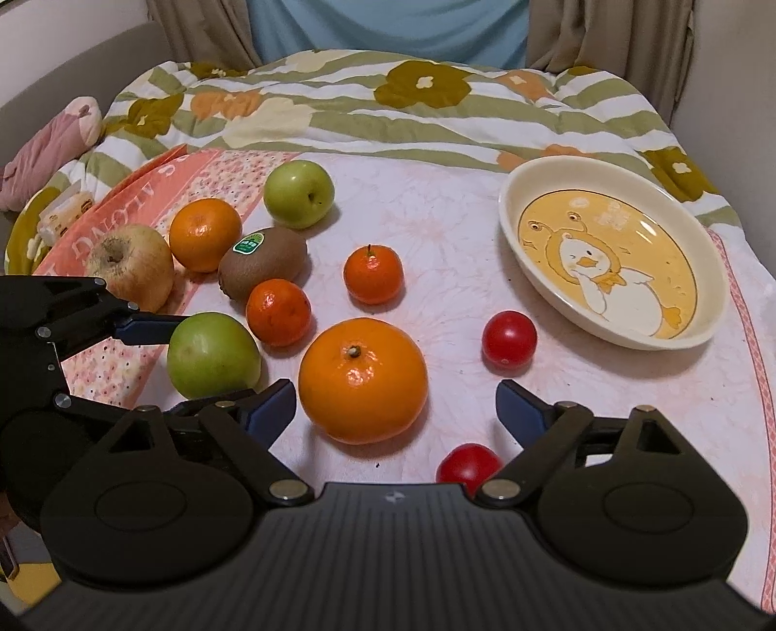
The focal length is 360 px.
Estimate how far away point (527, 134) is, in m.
0.700
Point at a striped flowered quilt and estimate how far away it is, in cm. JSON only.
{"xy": [388, 107], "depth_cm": 81.5}
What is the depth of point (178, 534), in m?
0.039
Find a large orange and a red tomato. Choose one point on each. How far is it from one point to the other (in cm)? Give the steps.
Large orange: at (363, 381), depth ≈ 15.4 cm
Red tomato: at (467, 465), depth ≈ 14.8 cm
Difference in the image plane ≈ 6.1 cm
Depth difference = 15.4 − 14.8 = 0.6 cm
Distance = √(difference in the image plane² + depth difference²) = √(6.1² + 0.6²) = 6.1 cm
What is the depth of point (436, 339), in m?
0.217
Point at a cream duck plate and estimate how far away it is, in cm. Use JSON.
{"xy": [613, 257], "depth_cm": 24.6}
